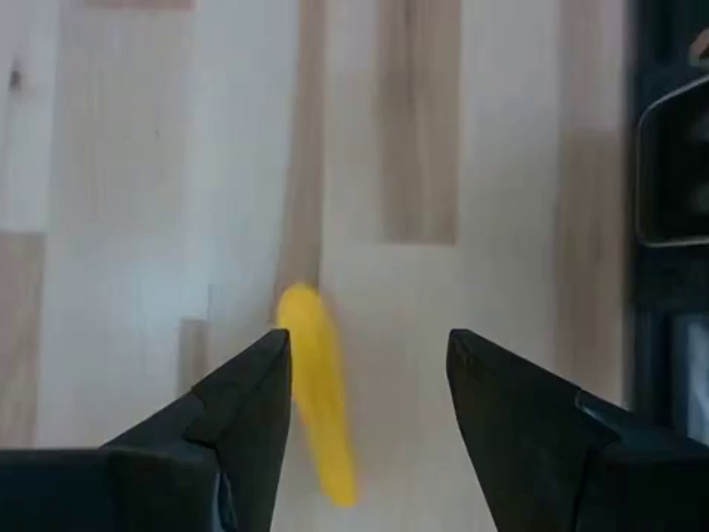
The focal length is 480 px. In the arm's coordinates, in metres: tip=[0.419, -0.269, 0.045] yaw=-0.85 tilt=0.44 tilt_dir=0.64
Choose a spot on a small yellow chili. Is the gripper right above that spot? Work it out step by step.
Small yellow chili: pixel (319, 398)
Where the gripper would land: (353, 343)
Offset right in the image ≈ -0.011 m
Offset up in the image ≈ -0.016 m
Image right, in the arm's axes = (cos(yaw), sin(yaw)) = (cos(-0.85), sin(-0.85)) = (0.660, -0.751)
Image up, in the arm's axes = (-sin(yaw), cos(yaw)) = (0.751, 0.660)
Move = offset right × image right + offset up × image up = -0.011 × (0.660, -0.751) + (-0.016) × (0.751, 0.660) = (-0.019, -0.002) m
New position = tip + move = (0.419, -0.269) + (-0.019, -0.002) = (0.400, -0.271) m
Length of the move = √((-0.019)² + (-0.002)²) = 0.019 m
Lined up (within 0.02 m)? 0.019 < 0.02, so yes
